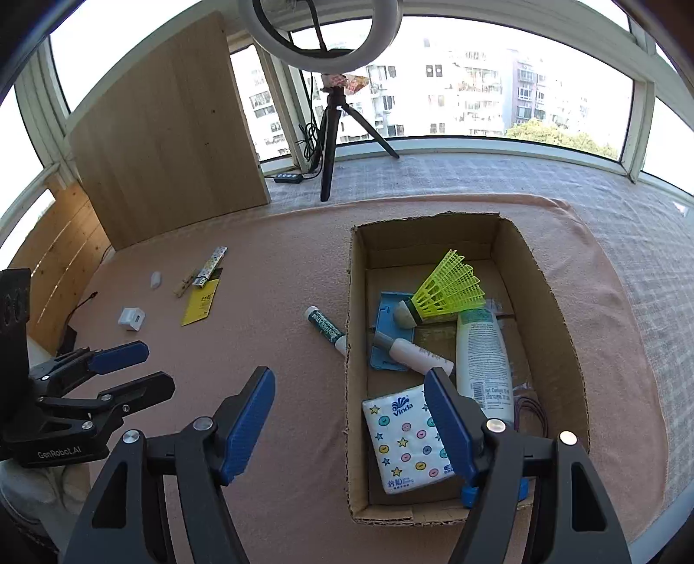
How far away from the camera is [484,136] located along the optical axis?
0.46m

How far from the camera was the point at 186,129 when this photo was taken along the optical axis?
13.78 inches

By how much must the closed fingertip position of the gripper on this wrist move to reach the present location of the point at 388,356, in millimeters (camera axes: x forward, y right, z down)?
(104, 35, 13)

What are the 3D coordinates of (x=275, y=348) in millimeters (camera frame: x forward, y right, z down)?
(274, -77, 50)

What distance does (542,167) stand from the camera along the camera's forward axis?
407 millimetres

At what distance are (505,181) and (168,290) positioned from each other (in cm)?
61.8

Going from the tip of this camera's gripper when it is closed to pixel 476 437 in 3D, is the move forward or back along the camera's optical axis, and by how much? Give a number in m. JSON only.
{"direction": "back", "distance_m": 0.064}

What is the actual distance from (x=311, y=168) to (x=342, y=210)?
184mm

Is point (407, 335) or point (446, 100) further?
point (446, 100)

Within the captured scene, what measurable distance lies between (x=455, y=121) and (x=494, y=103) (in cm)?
10.6

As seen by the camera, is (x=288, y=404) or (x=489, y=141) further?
(x=489, y=141)

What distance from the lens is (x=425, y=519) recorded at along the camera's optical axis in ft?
0.38

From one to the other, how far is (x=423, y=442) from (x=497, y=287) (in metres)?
0.18

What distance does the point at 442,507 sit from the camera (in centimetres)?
14.2

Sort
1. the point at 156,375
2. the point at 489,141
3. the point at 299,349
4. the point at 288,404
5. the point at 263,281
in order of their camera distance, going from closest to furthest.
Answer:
the point at 156,375 → the point at 288,404 → the point at 299,349 → the point at 263,281 → the point at 489,141

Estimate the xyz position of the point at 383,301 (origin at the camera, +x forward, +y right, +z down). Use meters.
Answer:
(0.266, 0.035, 0.000)

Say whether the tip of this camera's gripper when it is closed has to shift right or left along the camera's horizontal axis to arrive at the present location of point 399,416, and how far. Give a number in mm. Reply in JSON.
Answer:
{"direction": "right", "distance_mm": 35}

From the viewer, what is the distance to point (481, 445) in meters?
0.06

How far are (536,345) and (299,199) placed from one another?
1.389 feet

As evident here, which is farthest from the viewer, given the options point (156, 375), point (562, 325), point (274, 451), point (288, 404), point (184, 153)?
point (184, 153)

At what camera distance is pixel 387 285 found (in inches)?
11.33

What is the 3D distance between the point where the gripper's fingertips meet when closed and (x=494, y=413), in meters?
0.12

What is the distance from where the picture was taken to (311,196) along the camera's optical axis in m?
0.45

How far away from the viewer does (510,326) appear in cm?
23.1

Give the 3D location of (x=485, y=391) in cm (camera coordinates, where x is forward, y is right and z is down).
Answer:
(17.1, 10.1, 6.6)

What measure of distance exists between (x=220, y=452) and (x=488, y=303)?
26.3cm

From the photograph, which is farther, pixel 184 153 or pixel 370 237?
pixel 184 153
